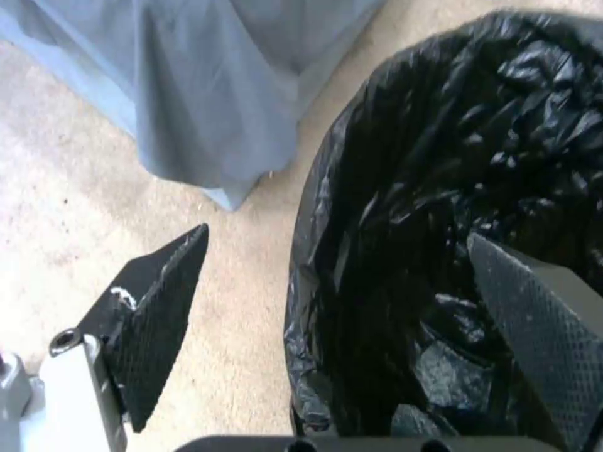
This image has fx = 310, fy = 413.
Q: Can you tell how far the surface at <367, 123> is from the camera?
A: About 7.2 inches.
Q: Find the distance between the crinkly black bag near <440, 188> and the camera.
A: About 9.9 inches.
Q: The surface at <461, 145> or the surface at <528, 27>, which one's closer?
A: The surface at <528, 27>.
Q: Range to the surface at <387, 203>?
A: About 9.4 inches.
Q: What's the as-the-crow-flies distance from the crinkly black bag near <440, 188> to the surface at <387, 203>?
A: About 2.0 inches.
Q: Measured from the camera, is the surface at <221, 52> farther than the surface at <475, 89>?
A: Yes.
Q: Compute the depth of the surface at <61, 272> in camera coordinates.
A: About 18.8 inches.
